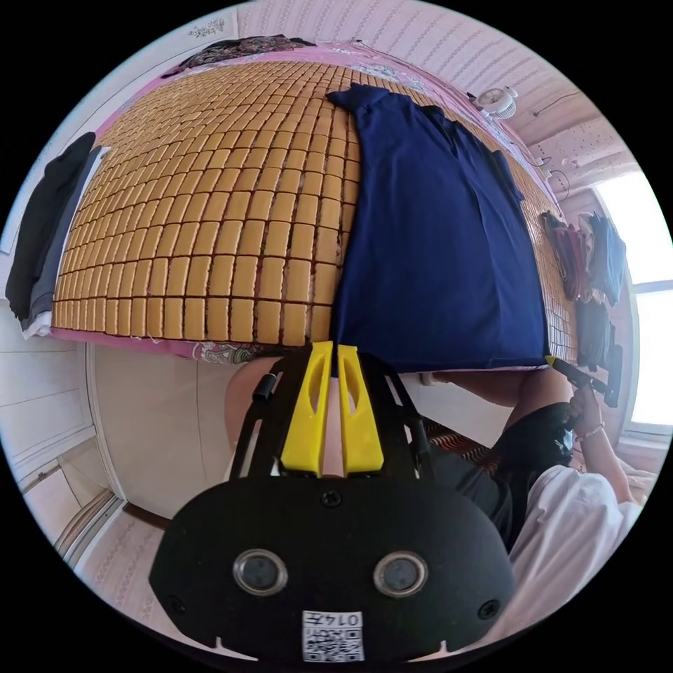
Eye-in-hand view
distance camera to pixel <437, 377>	95.8 cm.
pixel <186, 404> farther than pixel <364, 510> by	67.5 cm.
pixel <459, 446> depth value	49.4 cm.
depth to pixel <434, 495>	4.4 cm.
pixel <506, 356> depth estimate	30.6 cm.
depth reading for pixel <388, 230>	24.1 cm.
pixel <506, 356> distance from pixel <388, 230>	32.6 cm.
